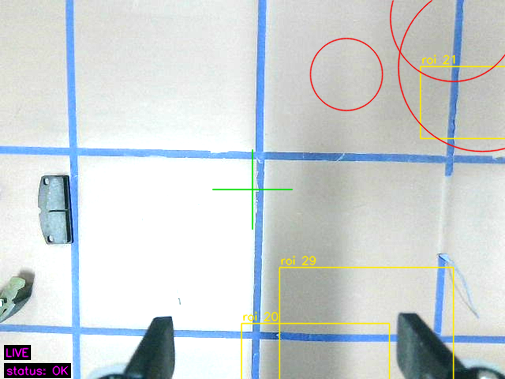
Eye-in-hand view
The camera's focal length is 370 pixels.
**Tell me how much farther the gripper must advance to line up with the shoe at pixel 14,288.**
29.0 centimetres

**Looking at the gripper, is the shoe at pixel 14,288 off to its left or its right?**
Left

